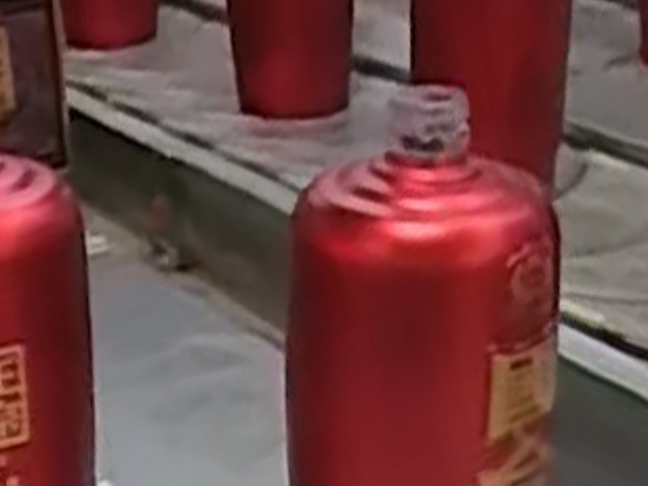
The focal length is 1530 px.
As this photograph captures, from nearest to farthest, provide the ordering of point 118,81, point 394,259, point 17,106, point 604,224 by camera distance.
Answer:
1. point 394,259
2. point 604,224
3. point 17,106
4. point 118,81

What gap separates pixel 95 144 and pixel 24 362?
56.0 centimetres

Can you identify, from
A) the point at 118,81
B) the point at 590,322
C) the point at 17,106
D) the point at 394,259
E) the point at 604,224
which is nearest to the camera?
the point at 394,259

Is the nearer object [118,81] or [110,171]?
[110,171]

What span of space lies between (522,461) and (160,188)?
0.469m

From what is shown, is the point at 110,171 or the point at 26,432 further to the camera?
the point at 110,171

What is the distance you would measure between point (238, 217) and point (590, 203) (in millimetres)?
195

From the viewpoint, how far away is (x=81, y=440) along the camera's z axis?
0.476 meters

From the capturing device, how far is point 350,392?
0.457 m

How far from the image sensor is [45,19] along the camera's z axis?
887 millimetres

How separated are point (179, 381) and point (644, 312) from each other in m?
0.213

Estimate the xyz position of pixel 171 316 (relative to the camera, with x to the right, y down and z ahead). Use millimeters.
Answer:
(-79, 38, 792)

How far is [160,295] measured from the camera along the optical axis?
32.58 inches

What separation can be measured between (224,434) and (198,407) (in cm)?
2.1

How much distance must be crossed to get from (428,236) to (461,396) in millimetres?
48

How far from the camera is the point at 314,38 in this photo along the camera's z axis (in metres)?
1.052

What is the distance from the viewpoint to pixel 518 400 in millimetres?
456

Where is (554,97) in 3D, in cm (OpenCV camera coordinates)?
(12.6, -7.9, 84.6)

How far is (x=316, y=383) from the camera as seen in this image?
0.469m

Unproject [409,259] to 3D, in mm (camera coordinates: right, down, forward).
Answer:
(25, 5, 447)

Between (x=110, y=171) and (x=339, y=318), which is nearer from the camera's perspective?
(x=339, y=318)

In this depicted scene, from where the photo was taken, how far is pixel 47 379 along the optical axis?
0.455 meters

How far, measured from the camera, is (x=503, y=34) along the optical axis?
82.4cm
